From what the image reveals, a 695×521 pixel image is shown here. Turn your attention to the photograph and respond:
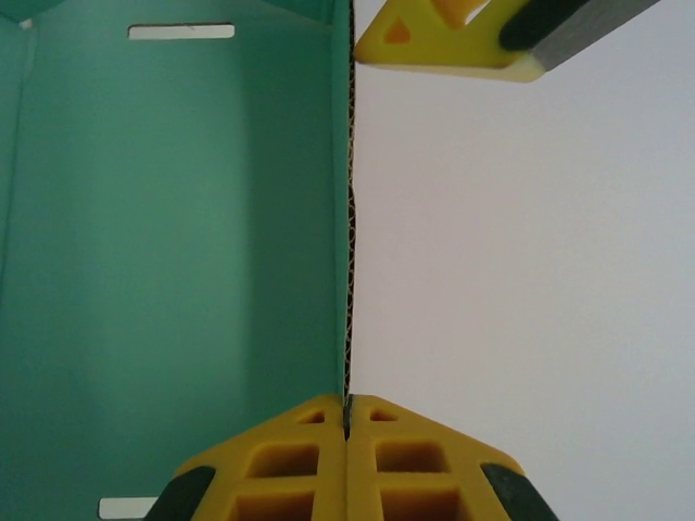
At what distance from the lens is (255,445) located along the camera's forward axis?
7.0 centimetres

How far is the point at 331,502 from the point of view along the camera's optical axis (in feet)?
0.184

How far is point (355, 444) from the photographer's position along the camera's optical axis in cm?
7.0

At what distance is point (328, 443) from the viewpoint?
0.232 feet

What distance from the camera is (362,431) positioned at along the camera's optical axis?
0.244 ft

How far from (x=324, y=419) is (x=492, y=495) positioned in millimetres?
35

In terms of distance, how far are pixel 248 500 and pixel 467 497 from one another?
30mm

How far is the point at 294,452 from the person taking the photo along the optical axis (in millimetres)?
72

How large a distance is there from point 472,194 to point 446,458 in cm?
13.1

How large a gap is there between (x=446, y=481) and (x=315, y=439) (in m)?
0.024

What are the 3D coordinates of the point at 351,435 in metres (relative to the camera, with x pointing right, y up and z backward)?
(0.000, -0.030, -0.073)

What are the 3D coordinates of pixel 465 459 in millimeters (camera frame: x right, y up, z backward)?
(18, -31, -65)

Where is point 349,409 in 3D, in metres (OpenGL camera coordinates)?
(0.000, -0.029, -0.083)

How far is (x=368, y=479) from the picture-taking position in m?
0.060

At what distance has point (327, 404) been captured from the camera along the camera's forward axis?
0.086 metres

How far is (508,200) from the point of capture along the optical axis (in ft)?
0.583
